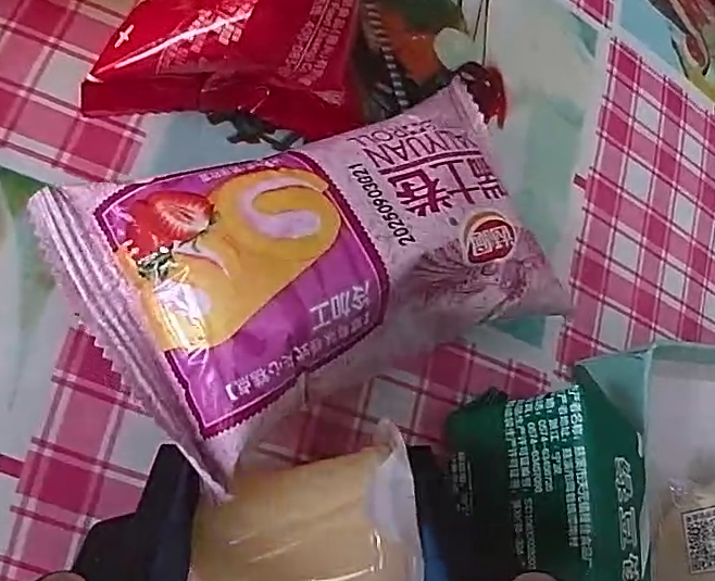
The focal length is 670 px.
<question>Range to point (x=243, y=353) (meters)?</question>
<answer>Looks like 0.11 m.</answer>
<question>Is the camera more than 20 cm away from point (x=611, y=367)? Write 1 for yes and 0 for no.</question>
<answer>0</answer>
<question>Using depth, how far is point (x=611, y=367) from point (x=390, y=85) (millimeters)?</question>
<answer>They're about 97 mm apart.</answer>
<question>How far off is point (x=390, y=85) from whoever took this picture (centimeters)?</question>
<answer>Somewhere near 18 cm.</answer>
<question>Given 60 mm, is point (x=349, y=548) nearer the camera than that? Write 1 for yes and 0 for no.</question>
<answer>0</answer>
